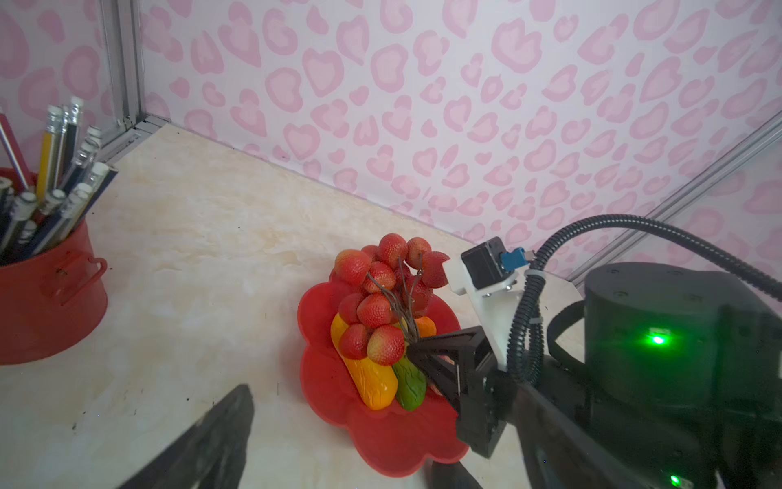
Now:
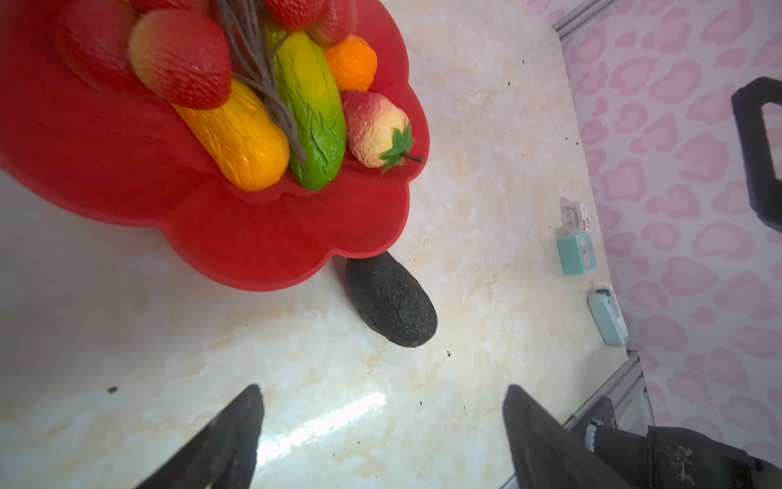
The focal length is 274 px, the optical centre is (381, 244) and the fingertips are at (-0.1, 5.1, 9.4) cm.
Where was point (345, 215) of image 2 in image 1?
[429, 430]
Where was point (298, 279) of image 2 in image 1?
[409, 472]
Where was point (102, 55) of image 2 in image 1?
[354, 344]
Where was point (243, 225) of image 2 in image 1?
[373, 432]
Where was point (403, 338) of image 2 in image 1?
out of view
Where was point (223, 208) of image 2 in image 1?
[363, 420]
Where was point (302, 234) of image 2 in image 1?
[405, 441]
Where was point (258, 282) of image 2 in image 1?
[388, 470]
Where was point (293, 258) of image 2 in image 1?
[404, 457]
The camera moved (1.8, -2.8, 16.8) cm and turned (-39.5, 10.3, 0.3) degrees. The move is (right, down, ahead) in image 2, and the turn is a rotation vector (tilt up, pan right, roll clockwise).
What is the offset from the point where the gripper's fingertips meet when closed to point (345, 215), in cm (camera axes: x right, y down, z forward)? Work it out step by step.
Same point in image 1: (429, 430)
Lens distortion: small
Without the rotation = (429, 430) rotated by (39.5, -10.3, -0.3) degrees = (374, 217)
Disparity in x = 374 - 345 = 29 px
Pixels from centre = 374 - 381 = -7 px
Depth = (focal length · move right - pixels from centre · move ahead) / disparity = (274 · 1.8 - (-7) · 16.8) / 29 = (493.2 - (-117.6)) / 29 = 610.8 / 29 = 21.1 cm
Right of the camera ≈ -2.8 cm
Down from the camera ≈ -2.0 cm
Offset = (right, down, depth) - fingertips = (-2.8, -2.0, 21.1) - (-0.1, 5.1, 9.4) = (-2.7, -7.1, 11.7) cm
Would closing now pinch that exact spot? no
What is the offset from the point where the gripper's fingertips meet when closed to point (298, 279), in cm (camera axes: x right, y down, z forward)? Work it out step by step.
Same point in image 1: (409, 472)
Lens distortion: small
Without the rotation = (409, 472) rotated by (39.5, -10.3, -0.3) degrees = (358, 245)
Disparity in x = 358 - 298 = 60 px
Pixels from centre = 358 - 381 = -23 px
Depth = (focal length · move right - pixels from centre · move ahead) / disparity = (274 · 1.8 - (-23) · 16.8) / 60 = (493.2 - (-386.4)) / 60 = 879.6 / 60 = 14.7 cm
Right of the camera = (x - centre x) · depth / focal length = (298 - 381) · 14.7 / 274 = -4.5 cm
Down from the camera = (y - centre y) · depth / focal length = (279 - 244) · 14.7 / 274 = 1.9 cm
Offset = (right, down, depth) - fingertips = (-4.5, 1.9, 14.7) - (-0.1, 5.1, 9.4) = (-4.4, -3.2, 5.3) cm
Would closing now pinch that exact spot? no
